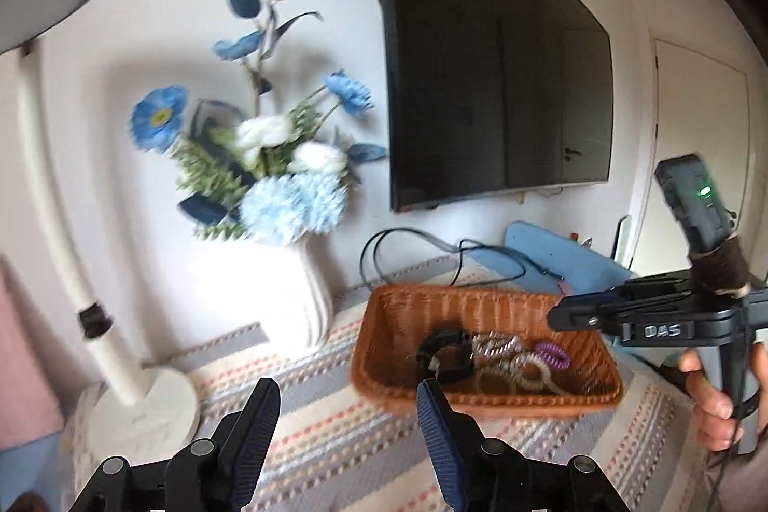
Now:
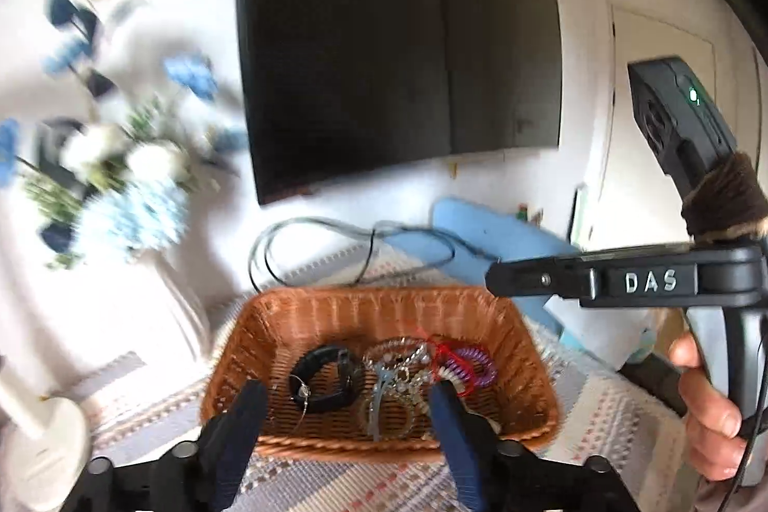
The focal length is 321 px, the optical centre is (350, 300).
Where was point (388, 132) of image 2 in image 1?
[487, 162]
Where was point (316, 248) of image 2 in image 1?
[413, 255]
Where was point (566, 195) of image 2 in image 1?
[612, 226]
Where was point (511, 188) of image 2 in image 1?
[568, 217]
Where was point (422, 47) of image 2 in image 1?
[514, 92]
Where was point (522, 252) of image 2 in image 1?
[580, 275]
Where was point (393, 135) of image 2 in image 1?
[491, 165]
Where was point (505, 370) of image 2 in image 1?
[577, 359]
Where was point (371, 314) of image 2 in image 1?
[475, 310]
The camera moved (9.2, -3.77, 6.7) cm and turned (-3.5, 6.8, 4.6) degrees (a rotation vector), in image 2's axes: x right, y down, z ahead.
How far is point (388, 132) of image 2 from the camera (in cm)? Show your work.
In image 1: (487, 162)
Lens distortion: too large to triangulate
Estimated depth ≈ 36.2 cm
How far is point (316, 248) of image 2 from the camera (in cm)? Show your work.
In image 1: (413, 255)
Lens distortion: small
Without the rotation = (413, 255) rotated by (3.5, -6.8, -4.6) degrees = (370, 232)
Parallax in x = 370 − 316 = 54 px
Pixels from centre = 370 − 350 = 20 px
Depth = (focal length × move right − pixels from centre × move ahead) / parallax = (321 × 9.2 − 20 × 6.7) / 54 = (2953.2 − 134) / 54 = 2819.2 / 54 = 52.2 cm
